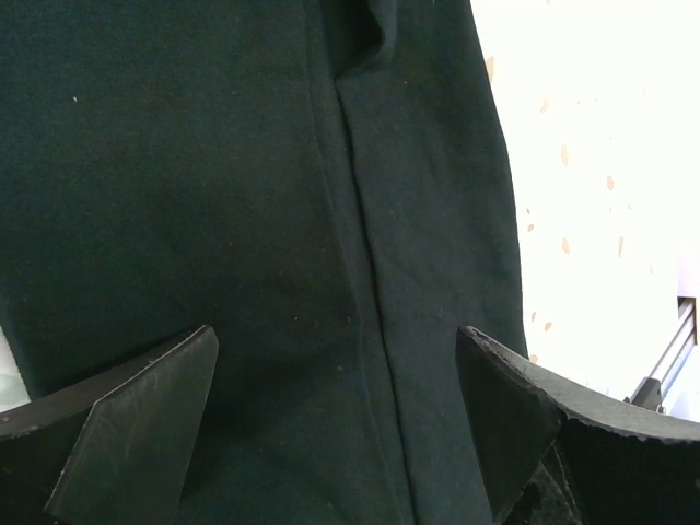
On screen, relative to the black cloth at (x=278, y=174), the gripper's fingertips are lower.
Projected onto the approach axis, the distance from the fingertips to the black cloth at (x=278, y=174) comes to 5.4cm.
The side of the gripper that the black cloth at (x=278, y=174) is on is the left.
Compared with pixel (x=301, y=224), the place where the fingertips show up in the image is lower.
